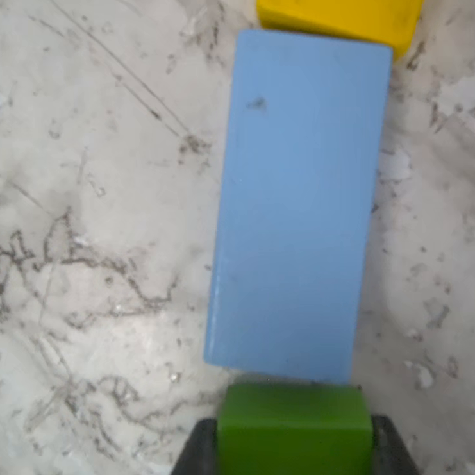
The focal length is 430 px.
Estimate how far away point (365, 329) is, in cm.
9.8
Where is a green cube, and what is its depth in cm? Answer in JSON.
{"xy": [293, 433], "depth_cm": 8.1}
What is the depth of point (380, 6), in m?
0.08
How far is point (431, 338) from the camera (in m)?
0.10
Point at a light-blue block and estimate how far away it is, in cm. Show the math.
Pixel: (306, 115)
Endpoints: (221, 196), (369, 215)
Size in pixels = sqrt((369 - 221)^2 + (215 - 196)^2) = 149 px
Physical size: about 2.8 cm
Depth = focal length * physical size / size in pixels = 430 * 2.8 / 149 = 8.1 cm
